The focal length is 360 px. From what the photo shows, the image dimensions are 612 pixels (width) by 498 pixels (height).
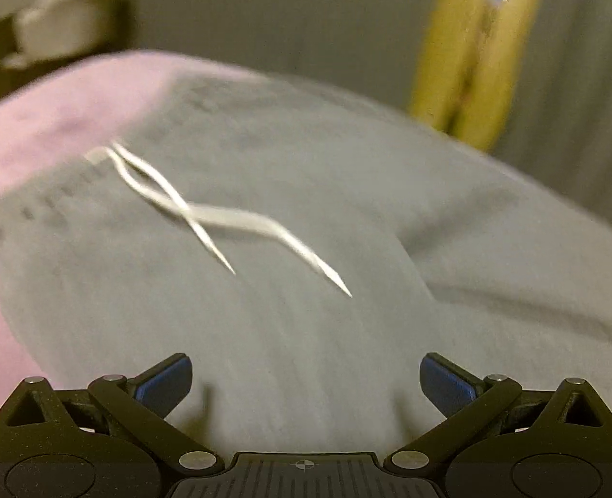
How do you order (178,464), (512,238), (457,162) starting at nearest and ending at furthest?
(178,464) → (512,238) → (457,162)

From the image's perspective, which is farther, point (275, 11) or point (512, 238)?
point (275, 11)

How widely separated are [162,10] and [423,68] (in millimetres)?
1085

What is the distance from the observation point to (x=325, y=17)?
1070 millimetres

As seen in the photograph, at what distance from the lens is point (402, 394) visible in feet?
0.581

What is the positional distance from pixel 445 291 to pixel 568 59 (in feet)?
3.844

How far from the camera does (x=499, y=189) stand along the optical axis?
332 mm

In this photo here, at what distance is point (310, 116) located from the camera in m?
0.363

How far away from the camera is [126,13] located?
122.0cm

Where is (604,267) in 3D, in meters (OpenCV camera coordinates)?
(0.335, 0.014, 0.298)

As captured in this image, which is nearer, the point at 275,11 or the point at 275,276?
the point at 275,276

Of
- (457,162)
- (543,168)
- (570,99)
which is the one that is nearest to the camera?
(457,162)

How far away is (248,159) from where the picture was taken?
302mm

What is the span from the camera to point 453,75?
101.1cm

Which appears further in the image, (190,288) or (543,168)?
(543,168)

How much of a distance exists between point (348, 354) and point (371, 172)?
0.179 meters

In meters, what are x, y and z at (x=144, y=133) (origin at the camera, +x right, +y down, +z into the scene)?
(-0.161, -0.118, 0.323)

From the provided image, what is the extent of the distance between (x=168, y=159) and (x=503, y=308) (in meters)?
0.304

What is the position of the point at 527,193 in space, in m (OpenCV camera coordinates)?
(0.237, -0.062, 0.329)

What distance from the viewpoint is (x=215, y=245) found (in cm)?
22.6

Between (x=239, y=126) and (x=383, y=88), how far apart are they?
39.82 inches

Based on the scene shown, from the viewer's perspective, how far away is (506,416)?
0.075 meters

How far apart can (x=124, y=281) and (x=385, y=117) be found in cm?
32.7
